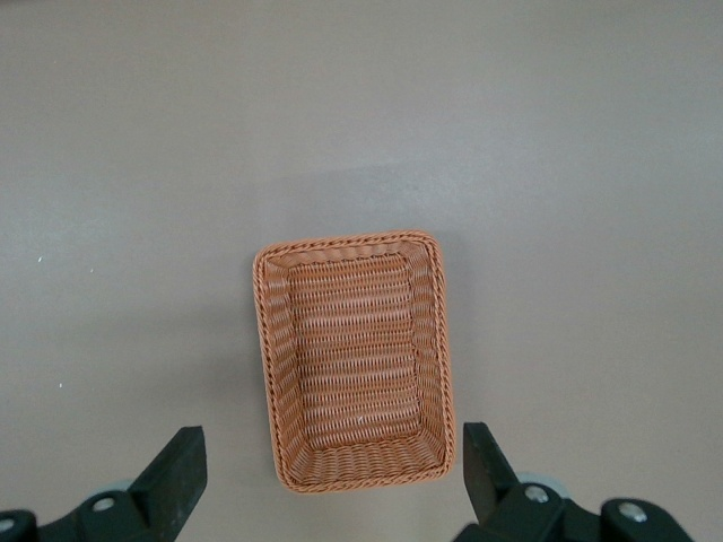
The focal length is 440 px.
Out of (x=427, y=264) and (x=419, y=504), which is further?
(x=419, y=504)

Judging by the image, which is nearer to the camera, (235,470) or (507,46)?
(507,46)

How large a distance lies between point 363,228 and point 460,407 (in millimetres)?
295

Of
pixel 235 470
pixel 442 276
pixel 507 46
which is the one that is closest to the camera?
pixel 442 276

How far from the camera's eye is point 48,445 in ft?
2.06

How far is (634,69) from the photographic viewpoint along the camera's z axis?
1.975 feet

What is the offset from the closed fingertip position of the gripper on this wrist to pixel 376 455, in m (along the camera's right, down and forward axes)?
(0.028, 0.195, 0.444)

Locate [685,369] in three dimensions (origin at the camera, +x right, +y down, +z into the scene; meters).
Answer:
(0.473, 0.143, 0.638)

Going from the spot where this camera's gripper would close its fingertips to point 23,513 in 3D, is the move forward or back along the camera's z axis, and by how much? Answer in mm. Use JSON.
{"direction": "back", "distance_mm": 64}

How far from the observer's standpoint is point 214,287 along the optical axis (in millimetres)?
618

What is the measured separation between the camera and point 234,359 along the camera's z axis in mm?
626

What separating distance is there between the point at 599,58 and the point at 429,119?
9.84 inches

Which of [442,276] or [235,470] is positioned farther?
[235,470]

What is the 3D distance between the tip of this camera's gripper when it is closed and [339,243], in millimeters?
412

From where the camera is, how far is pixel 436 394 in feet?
1.93

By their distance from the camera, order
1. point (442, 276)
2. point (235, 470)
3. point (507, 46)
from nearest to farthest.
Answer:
point (442, 276) < point (507, 46) < point (235, 470)

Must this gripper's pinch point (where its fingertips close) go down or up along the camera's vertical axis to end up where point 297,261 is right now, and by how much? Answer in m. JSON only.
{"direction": "up", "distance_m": 0.075}

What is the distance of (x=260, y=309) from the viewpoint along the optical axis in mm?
564

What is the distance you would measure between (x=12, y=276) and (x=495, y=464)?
72.8cm

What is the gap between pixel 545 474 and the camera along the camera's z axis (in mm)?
646

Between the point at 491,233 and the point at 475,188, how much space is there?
0.223 ft

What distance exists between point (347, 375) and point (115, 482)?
374 millimetres

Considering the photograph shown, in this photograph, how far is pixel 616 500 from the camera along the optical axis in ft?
0.33

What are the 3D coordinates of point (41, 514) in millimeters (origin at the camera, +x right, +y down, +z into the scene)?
(-470, 352, 632)

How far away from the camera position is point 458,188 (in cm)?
61.3

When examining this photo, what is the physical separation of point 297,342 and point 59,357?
344 mm

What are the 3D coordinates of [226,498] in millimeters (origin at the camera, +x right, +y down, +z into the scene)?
(-203, 333, 639)
